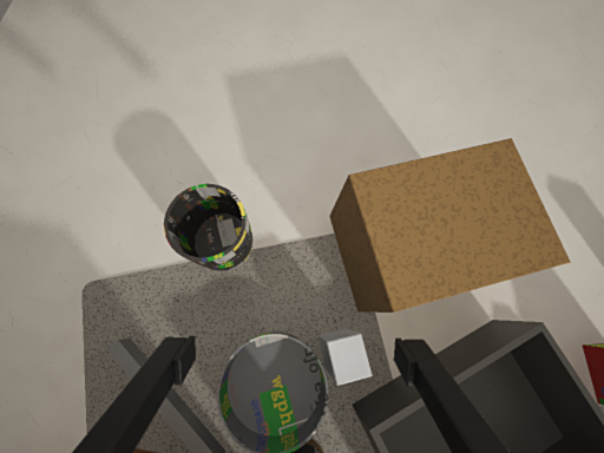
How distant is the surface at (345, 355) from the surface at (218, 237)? 0.15 metres
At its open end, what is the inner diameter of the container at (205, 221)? 0.05 metres
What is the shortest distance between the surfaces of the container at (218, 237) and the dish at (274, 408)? 0.06 metres
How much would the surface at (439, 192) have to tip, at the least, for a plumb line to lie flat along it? 90 deg
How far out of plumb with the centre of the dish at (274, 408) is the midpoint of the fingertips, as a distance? 0.05 metres
